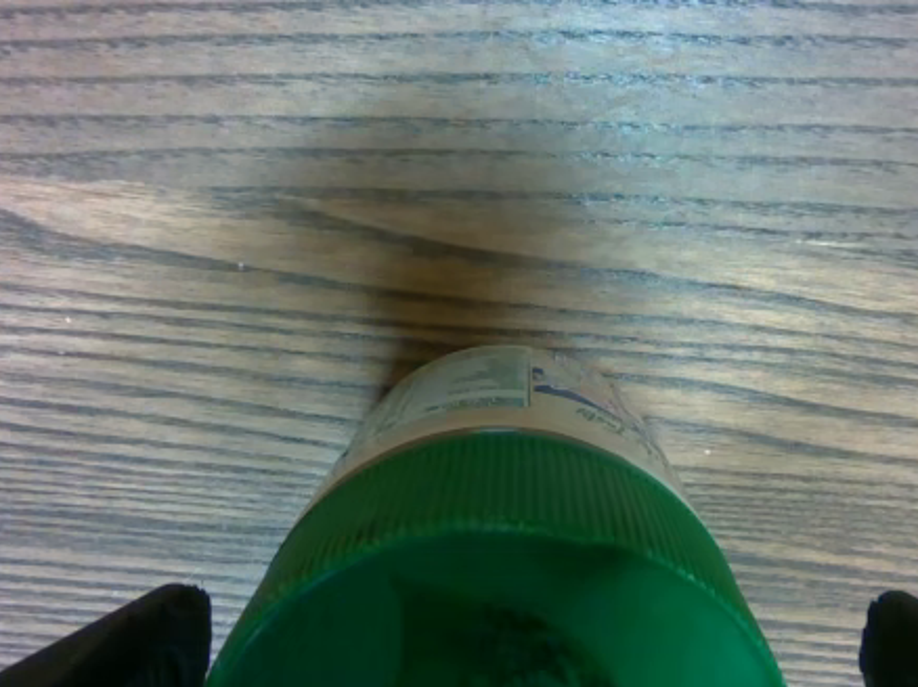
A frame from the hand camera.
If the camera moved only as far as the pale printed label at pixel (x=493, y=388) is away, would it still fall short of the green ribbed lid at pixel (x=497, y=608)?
no
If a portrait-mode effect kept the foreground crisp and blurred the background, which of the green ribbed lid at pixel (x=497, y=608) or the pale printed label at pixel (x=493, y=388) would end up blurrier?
the pale printed label
